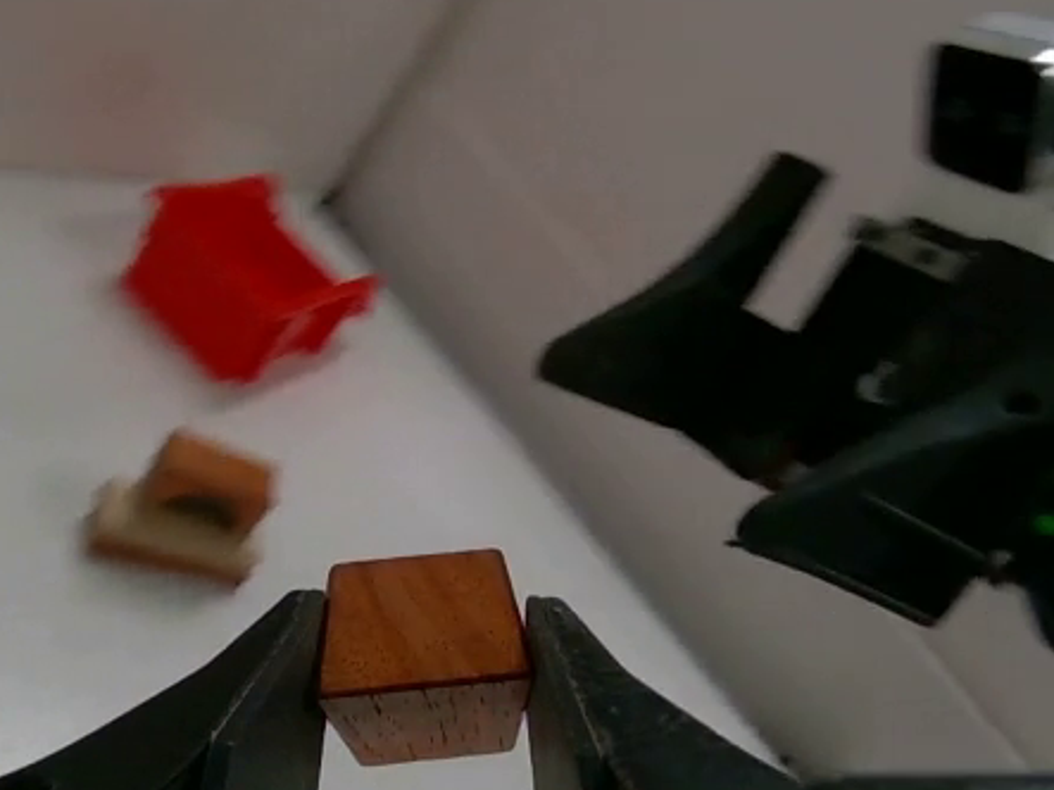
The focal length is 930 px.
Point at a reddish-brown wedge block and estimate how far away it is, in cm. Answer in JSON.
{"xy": [424, 653], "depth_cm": 12.8}
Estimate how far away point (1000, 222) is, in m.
0.294
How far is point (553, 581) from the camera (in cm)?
77.7
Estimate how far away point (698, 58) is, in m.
0.753
